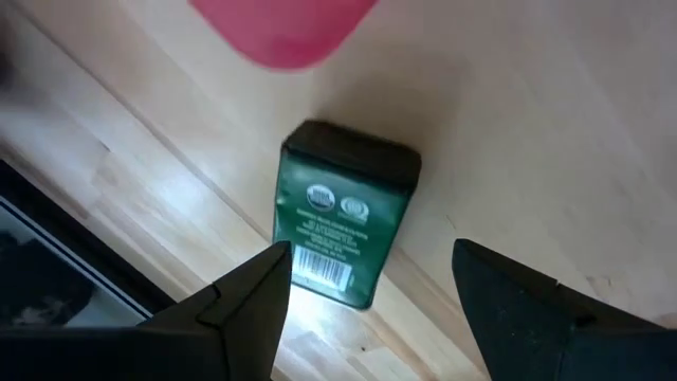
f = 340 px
Operator: How far does the arm still need to advance before the fingertips are even with the dark green tin near [344, 216], in centimetres? Answer in a sentence.
Robot: The axial distance from the jaws to the dark green tin near [344, 216] is 4.0 centimetres.
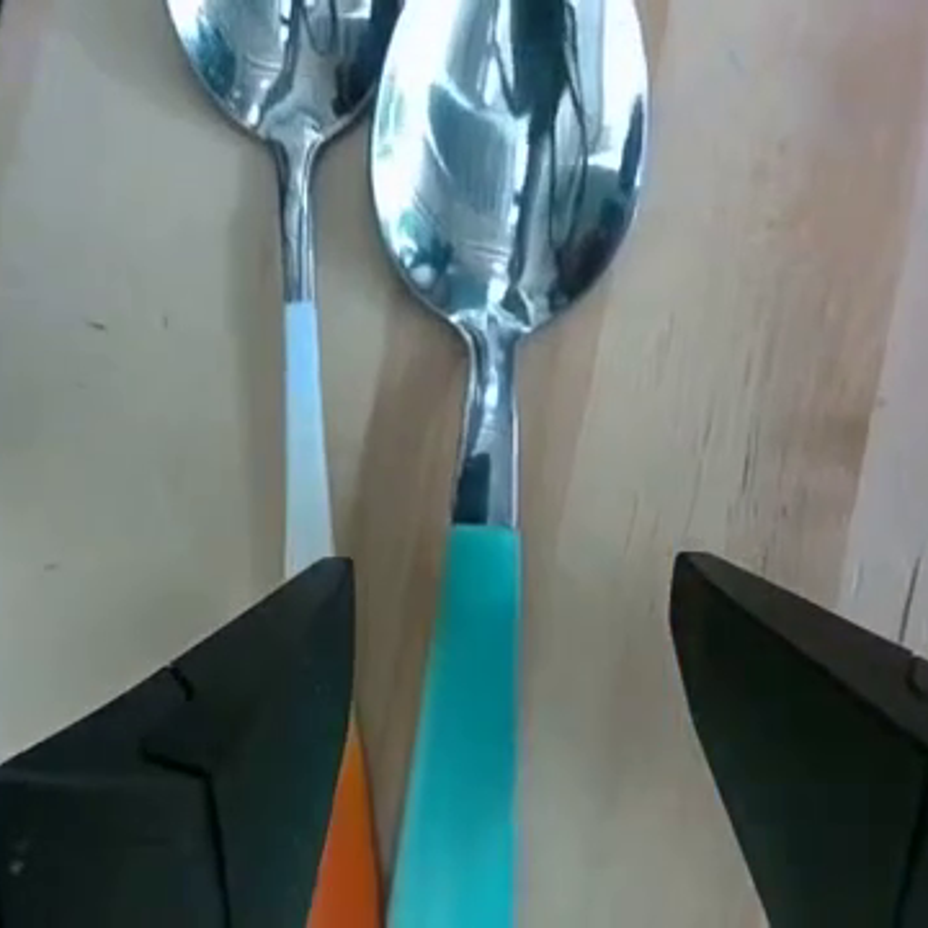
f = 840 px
Operator: How far does the arm still need to advance before the fingertips are even with the spoon near [496, 387], in centimetres? Answer in a sentence.
Robot: The axial distance from the jaws to the spoon near [496, 387] is 1.7 centimetres.
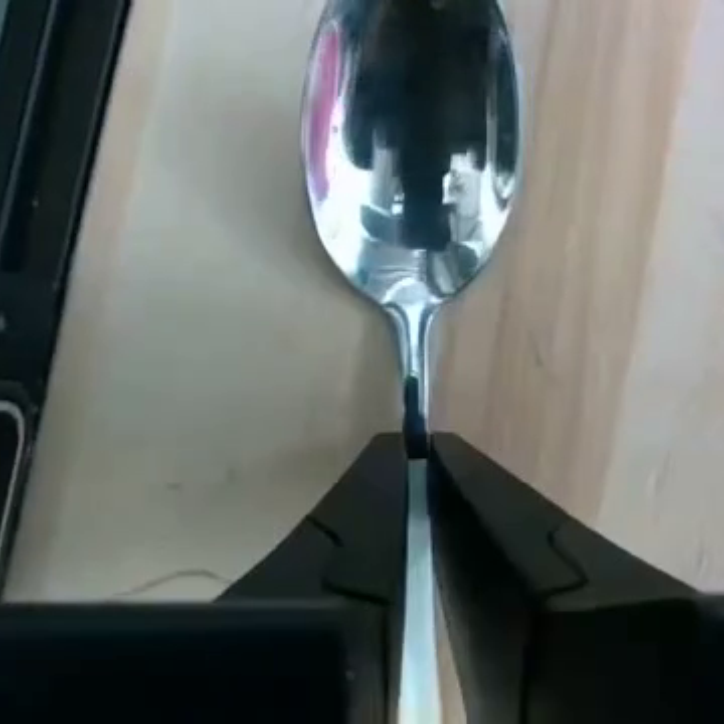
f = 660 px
Operator: How far does the arm still need to advance before the fingertips are even with the spoon near [411, 121], in centimetres? Answer in a sentence.
Robot: The axial distance from the jaws to the spoon near [411, 121] is 1.0 centimetres.
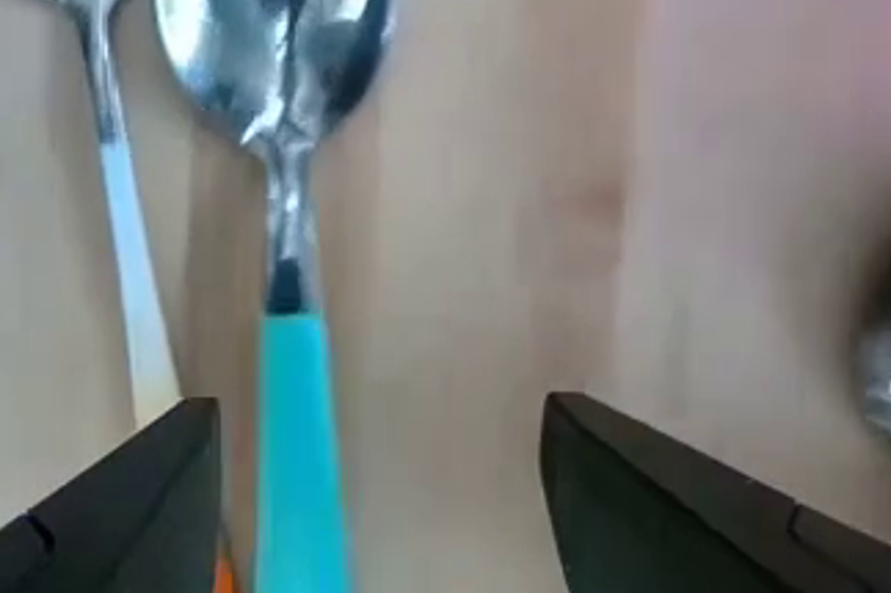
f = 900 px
Operator: How far does the arm still need to advance before the fingertips are even with the teal-handled spoon near [277, 131], in centimetres? Answer in a sentence.
Robot: The axial distance from the jaws to the teal-handled spoon near [277, 131] is 4.5 centimetres.
